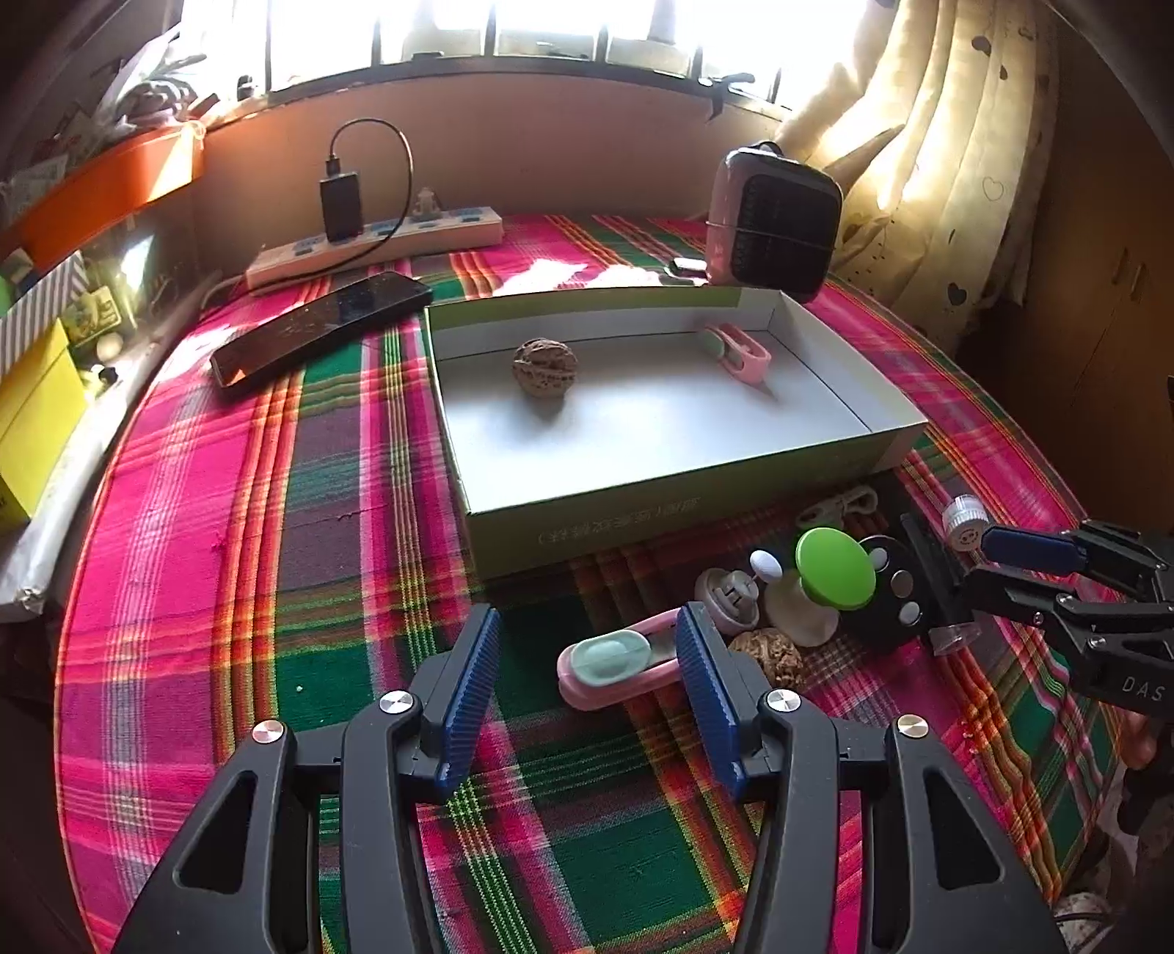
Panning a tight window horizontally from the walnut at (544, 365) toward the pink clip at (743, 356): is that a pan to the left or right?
right
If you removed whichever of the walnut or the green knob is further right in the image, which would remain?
the walnut
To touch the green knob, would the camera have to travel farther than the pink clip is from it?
no
